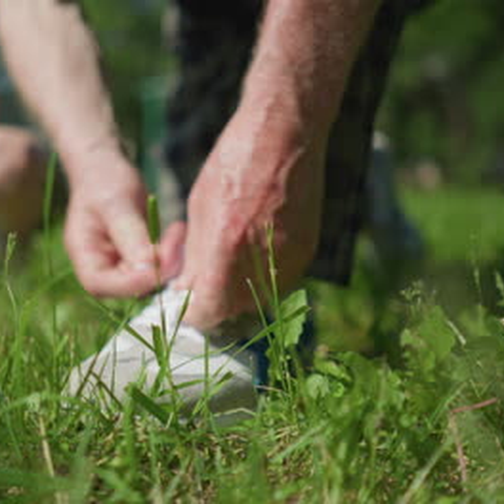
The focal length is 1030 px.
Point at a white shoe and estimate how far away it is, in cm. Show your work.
Location: (182, 359)
Opposite edges: (75, 367), (256, 375)
Size in the image = sqrt((256 - 75)^2 + (375 - 367)^2) = 181 px
Real size: about 15.0 cm
Depth = focal length * real size / size in the image = 1030 * 15.0 / 181 = 85.4 cm
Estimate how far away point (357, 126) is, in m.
1.082
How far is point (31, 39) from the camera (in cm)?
108.7
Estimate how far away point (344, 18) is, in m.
0.872
